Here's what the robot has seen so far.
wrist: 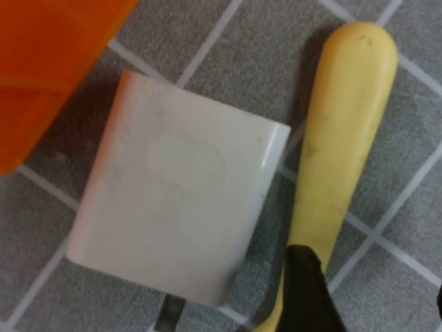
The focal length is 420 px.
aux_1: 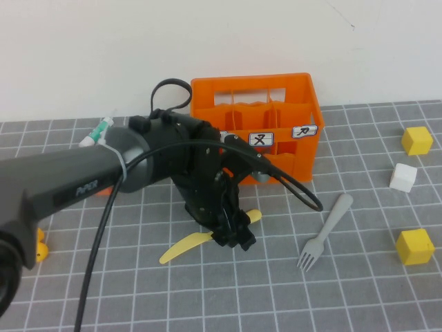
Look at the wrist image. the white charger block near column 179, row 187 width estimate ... 43 mm
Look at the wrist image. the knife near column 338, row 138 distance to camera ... 121 mm
